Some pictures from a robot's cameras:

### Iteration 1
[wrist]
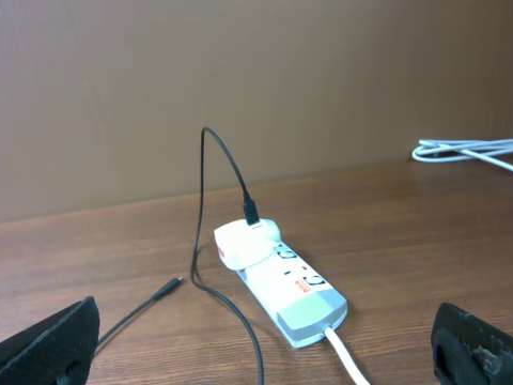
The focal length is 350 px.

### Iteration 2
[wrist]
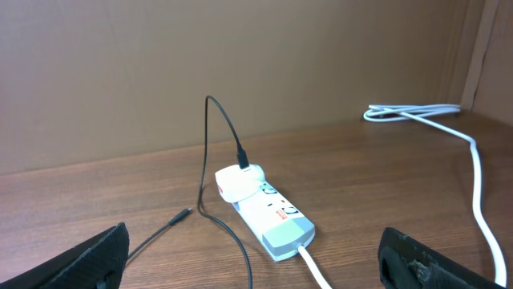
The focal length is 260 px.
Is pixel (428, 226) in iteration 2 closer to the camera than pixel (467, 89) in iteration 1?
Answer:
yes
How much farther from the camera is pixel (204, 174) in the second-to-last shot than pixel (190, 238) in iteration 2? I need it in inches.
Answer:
10.9 inches

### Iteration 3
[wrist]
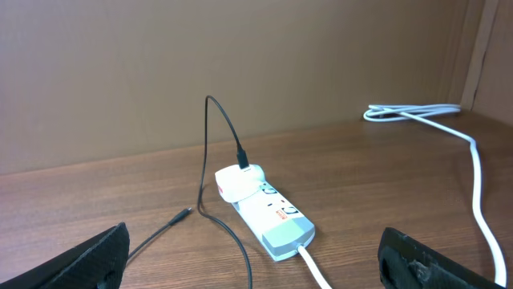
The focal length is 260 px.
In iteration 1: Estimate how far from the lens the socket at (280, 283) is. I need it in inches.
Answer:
13.7 inches

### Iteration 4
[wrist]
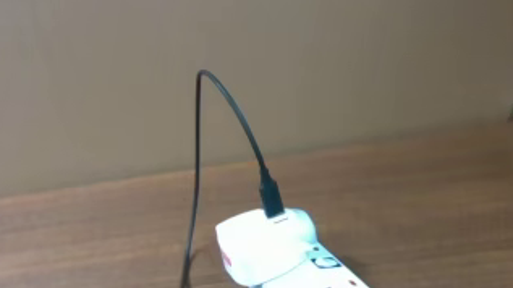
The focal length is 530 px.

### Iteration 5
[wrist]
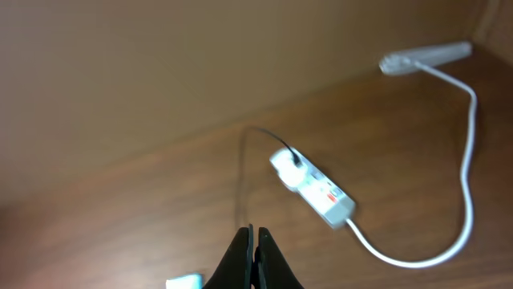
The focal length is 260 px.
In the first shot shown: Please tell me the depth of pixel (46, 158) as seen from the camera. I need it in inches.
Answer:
23.8 inches
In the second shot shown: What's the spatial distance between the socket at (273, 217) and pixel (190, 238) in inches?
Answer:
4.7 inches
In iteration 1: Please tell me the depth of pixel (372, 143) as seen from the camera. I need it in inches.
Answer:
24.7 inches
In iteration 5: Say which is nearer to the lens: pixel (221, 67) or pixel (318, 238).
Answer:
pixel (318, 238)
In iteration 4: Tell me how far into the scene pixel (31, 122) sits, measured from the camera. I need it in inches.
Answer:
24.7 inches
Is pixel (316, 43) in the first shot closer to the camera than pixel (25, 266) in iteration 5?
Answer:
yes
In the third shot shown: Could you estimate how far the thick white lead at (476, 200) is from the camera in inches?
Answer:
13.3 inches
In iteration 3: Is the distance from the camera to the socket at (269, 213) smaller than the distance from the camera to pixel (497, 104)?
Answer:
yes
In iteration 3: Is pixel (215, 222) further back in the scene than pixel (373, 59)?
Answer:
no
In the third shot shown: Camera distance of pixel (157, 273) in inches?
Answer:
12.2 inches
